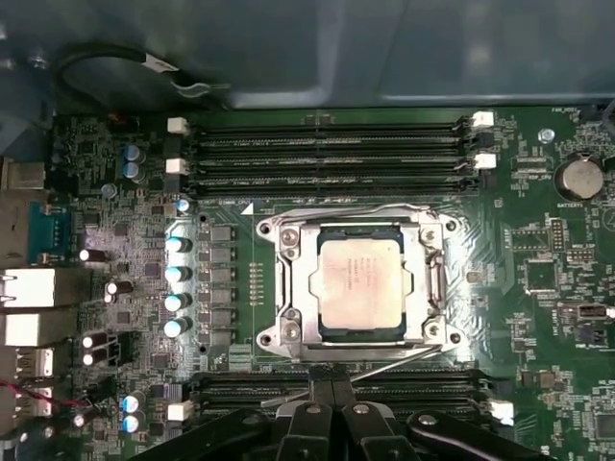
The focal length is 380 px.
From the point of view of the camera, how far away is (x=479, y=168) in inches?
7.04

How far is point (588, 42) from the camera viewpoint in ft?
0.480

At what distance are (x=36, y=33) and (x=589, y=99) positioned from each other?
0.811 ft

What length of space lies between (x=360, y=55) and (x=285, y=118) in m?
0.057

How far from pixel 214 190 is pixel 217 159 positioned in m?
0.016

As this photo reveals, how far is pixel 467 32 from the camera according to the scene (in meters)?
0.138

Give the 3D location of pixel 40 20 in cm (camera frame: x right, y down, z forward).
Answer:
(-9.0, -7.3, 12.8)

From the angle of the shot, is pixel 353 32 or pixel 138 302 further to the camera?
pixel 138 302

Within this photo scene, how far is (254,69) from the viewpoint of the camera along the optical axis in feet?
0.546

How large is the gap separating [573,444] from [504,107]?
0.173 meters

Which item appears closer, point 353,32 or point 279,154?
point 353,32

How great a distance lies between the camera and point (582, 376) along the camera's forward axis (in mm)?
187

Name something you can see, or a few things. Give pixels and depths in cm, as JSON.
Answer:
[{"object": "metal-framed socket", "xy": [287, 287], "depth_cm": 18.7}, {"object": "green motherboard", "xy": [567, 316], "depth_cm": 18.9}, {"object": "cpu", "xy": [359, 285], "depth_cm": 18.4}]

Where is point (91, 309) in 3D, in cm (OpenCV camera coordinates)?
(-10.9, 3.8, 19.3)

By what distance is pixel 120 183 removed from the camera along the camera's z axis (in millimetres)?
198

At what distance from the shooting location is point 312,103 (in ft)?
0.647

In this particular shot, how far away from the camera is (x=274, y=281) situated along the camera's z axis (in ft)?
0.630
